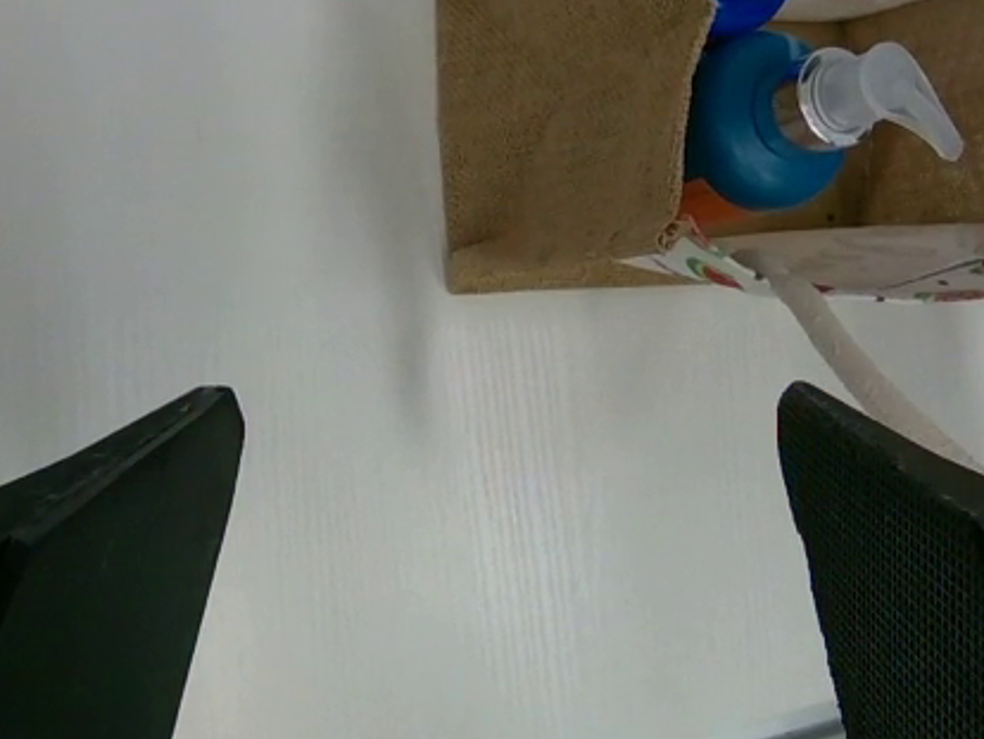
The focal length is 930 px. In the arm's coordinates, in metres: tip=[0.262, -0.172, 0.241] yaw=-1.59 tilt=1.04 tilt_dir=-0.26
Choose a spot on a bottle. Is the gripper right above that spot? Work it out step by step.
Bottle: pixel (780, 108)
Spot straight below the gripper: (286, 404)
Offset right in the picture ≈ 0.112 m
Offset up in the picture ≈ 0.084 m
Picture right, in the arm's axes = (cos(yaw), sin(yaw)) = (cos(-1.59), sin(-1.59)) = (-0.019, -1.000)
Picture up, in the arm's axes = (-sin(yaw), cos(yaw)) = (1.000, -0.019)
Move = offset right × picture right + offset up × picture up = 0.112 × (-0.019, -1.000) + 0.084 × (1.000, -0.019) = (0.082, -0.114) m
Target = tip + move = (0.262, -0.172) + (0.082, -0.114) = (0.344, -0.286) m
Length of the move = √(0.082² + (-0.114)²) = 0.140 m
Lined up (within 0.02 m)? 0.140 ≥ 0.02, so no
